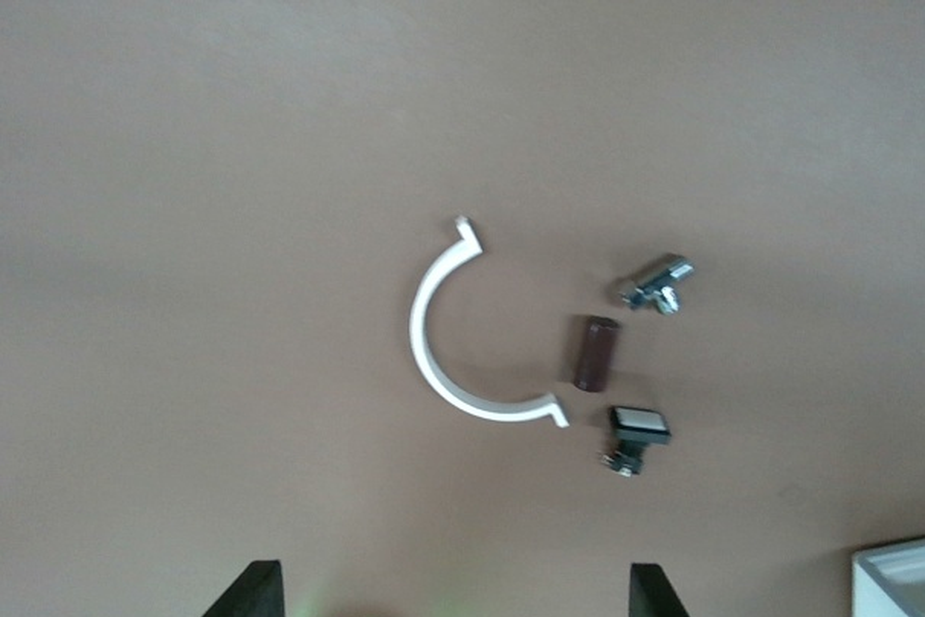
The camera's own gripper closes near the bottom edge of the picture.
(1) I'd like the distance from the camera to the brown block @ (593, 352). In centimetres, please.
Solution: It's 50.1 centimeters away.
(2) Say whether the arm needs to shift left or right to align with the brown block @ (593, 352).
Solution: Going by the photo, right.
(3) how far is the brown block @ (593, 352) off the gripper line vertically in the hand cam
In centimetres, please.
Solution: Shift 5.0 centimeters up to line up.
